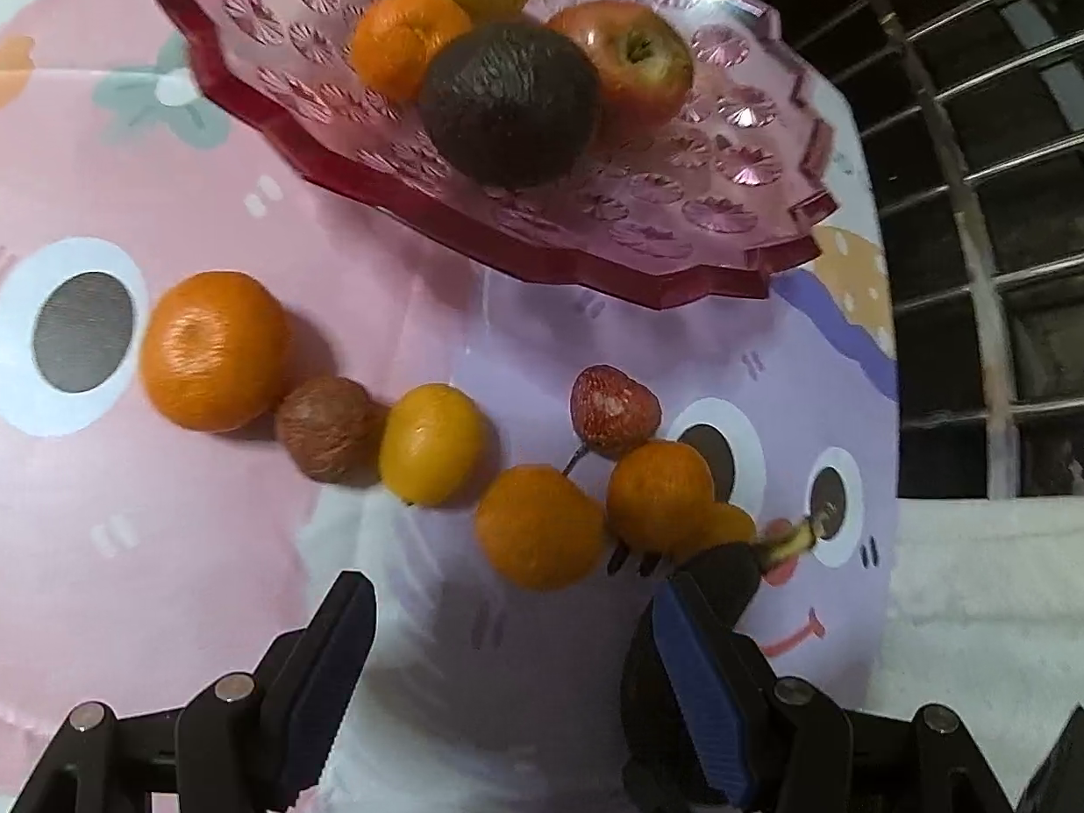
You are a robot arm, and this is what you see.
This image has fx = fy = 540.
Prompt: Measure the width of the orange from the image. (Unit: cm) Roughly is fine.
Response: ~4 centimeters

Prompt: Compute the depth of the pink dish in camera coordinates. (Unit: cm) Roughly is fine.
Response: ~18 centimeters

